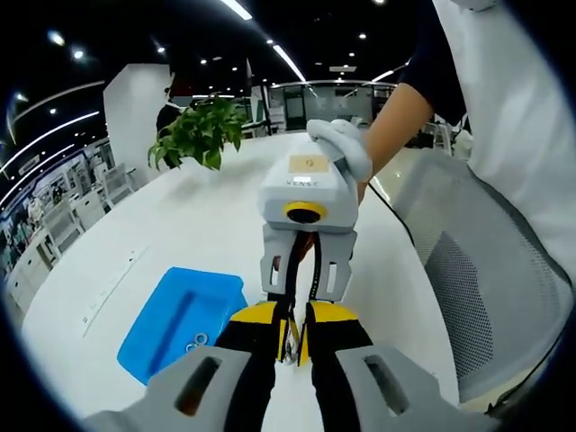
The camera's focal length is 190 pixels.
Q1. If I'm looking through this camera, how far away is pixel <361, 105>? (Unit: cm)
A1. About 491.1 cm from the camera.

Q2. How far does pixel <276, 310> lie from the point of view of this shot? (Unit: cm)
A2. The depth is 10.0 cm.

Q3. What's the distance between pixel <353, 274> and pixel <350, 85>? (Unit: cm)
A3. They're about 618.4 cm apart.

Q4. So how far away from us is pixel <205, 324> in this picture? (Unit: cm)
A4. Looks like 20.3 cm.

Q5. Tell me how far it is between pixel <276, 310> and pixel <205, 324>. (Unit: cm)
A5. About 17.2 cm.

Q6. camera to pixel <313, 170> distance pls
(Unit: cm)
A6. Approximately 11.6 cm.

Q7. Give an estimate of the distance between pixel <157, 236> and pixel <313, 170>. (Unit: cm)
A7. Around 46.6 cm, point to point.

